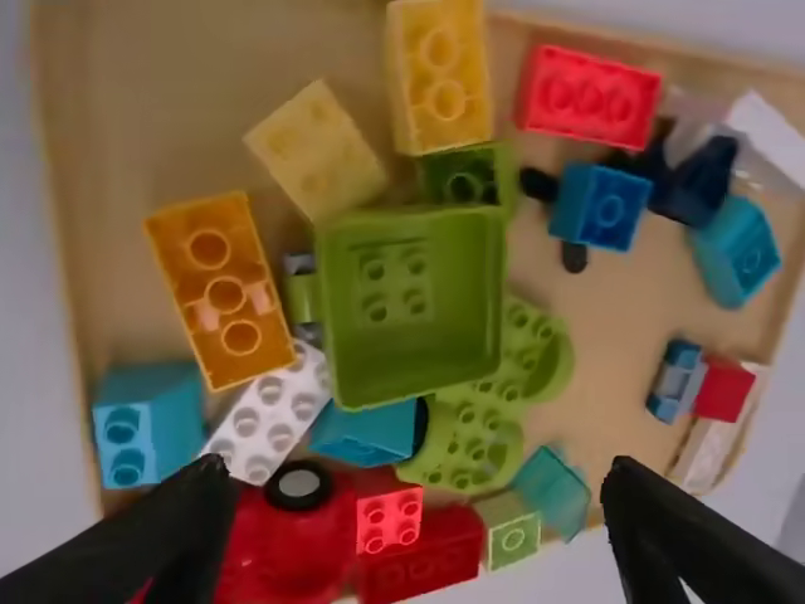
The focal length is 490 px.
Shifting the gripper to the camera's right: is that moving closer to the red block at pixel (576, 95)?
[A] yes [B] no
A

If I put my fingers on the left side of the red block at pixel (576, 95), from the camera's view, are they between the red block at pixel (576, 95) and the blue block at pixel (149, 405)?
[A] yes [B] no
A

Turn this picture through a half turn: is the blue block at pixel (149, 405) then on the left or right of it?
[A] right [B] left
A

